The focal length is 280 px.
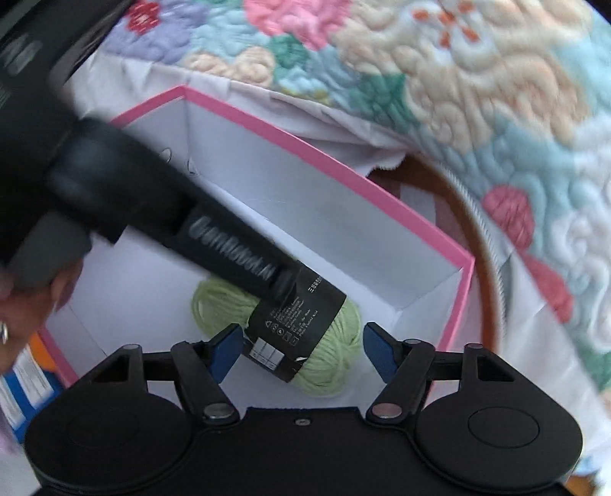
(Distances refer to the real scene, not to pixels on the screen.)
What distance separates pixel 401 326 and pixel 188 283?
0.601 ft

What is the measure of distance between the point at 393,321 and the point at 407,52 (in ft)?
0.700

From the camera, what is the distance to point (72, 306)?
194 mm

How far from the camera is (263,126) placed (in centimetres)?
19.2

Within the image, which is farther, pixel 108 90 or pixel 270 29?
pixel 108 90

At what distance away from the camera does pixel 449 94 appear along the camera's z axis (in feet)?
0.410

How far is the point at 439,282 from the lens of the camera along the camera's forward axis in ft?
0.625

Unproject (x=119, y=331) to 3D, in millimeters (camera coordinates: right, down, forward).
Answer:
(-153, 56, 198)

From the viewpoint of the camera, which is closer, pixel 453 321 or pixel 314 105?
pixel 453 321

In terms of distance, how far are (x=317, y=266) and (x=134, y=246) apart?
0.177 meters

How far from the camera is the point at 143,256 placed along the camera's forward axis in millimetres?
235

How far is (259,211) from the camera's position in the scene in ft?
0.904

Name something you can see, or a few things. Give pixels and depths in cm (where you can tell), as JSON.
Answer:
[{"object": "ball", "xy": [336, 355]}, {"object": "box", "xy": [325, 160], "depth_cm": 18.4}]

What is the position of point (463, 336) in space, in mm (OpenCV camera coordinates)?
(131, 59, 202)

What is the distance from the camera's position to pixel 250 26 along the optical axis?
0.641 feet

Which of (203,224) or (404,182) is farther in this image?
(404,182)

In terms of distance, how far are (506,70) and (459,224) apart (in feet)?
0.400

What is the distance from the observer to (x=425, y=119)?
0.508ft
